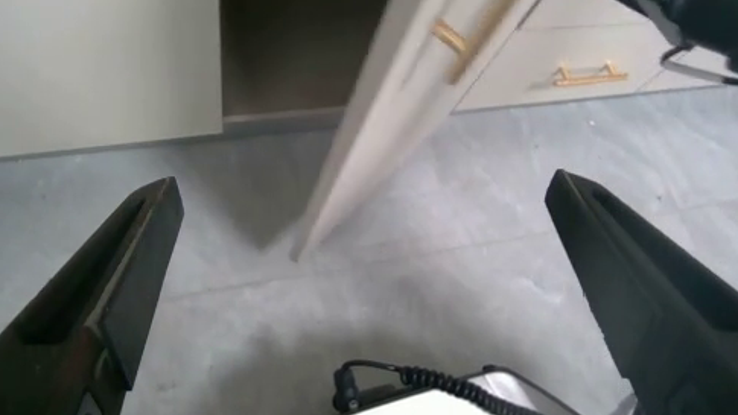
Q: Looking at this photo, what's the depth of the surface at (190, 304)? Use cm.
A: 75.2 cm
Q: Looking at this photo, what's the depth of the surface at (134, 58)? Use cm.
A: 54.7 cm
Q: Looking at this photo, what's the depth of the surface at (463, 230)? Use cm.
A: 92.3 cm
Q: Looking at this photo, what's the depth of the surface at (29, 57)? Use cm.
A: 49.9 cm
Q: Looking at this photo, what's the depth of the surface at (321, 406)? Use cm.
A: 75.4 cm
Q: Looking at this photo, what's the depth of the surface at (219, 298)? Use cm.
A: 76.7 cm
